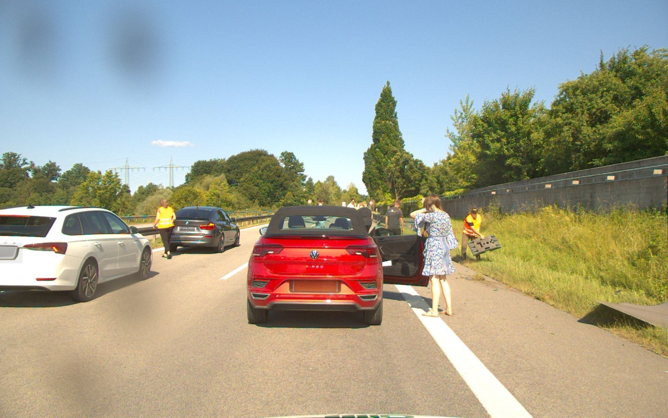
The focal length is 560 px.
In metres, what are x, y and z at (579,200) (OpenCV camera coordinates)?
(8.54, -0.17, 20.01)

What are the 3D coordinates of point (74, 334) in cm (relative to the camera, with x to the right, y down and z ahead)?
(-312, 145, 663)

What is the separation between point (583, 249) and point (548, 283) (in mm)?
5037

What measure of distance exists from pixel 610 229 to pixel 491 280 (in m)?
4.86

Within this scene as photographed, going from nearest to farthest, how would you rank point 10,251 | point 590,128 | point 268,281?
point 268,281, point 10,251, point 590,128

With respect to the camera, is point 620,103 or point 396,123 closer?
point 620,103

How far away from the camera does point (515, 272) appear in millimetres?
12112

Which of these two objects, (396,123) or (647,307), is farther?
(396,123)

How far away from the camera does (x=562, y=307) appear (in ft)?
29.5

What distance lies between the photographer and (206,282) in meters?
11.5

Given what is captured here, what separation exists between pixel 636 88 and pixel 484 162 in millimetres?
10951

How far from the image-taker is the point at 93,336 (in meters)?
6.65

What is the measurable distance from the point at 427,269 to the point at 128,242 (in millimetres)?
5777

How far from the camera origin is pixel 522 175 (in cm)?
2865

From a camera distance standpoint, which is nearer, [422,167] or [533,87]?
[533,87]

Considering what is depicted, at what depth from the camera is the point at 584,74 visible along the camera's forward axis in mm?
22254

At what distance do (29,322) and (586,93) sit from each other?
20.2 metres

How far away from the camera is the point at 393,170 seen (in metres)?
53.5

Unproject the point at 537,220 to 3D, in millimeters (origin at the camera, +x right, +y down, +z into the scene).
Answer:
(7389, 528, 20980)

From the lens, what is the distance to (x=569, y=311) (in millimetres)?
8604

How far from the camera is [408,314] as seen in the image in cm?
824

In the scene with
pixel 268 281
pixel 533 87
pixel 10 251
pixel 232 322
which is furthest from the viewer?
pixel 533 87

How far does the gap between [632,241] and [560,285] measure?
4.33 m
